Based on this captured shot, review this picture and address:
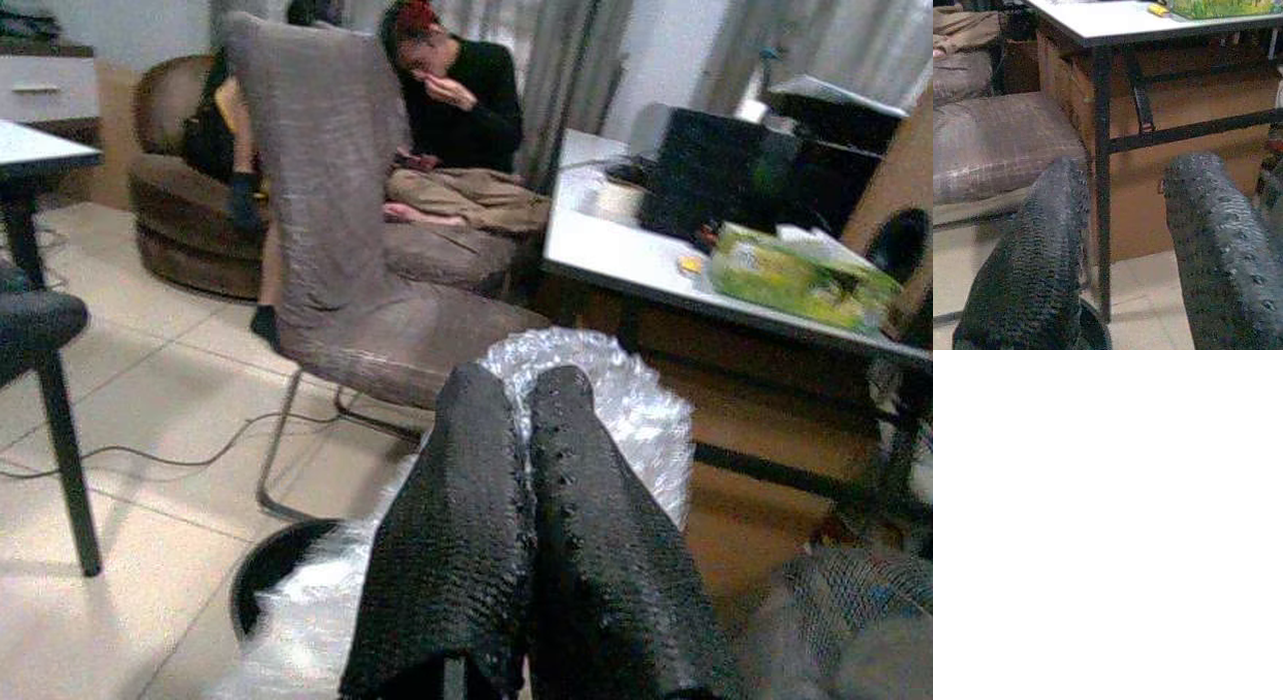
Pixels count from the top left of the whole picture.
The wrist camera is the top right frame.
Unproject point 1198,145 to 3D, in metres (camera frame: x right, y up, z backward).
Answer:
(0.219, 0.072, -1.025)

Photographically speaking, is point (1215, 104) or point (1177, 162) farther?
point (1215, 104)

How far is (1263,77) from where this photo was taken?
0.973m

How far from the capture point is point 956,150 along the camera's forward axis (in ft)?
2.900

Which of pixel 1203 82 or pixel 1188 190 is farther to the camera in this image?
pixel 1203 82

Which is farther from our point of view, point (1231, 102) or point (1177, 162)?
point (1231, 102)

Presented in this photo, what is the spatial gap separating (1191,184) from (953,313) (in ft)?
3.493

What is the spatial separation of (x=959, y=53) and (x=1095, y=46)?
892mm

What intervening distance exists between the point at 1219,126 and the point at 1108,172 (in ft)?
0.819

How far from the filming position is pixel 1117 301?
1.071 meters

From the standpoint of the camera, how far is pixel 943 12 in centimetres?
152.1

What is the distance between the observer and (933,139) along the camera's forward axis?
36.61 inches

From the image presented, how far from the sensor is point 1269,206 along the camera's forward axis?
3.047ft

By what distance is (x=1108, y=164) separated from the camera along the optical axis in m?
0.810

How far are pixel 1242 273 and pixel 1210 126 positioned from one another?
820 mm

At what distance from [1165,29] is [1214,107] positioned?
34.0cm

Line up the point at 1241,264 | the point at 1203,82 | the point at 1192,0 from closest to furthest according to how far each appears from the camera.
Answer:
1. the point at 1241,264
2. the point at 1192,0
3. the point at 1203,82

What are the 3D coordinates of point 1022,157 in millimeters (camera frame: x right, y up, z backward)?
(-177, 37, -854)

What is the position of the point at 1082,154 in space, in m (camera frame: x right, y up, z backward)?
(-0.055, 0.044, -0.876)

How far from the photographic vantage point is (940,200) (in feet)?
2.681

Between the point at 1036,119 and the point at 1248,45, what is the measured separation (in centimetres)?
53.6

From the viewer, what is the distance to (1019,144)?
89.6 cm

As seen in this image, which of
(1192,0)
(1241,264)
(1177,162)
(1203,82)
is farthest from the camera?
(1203,82)
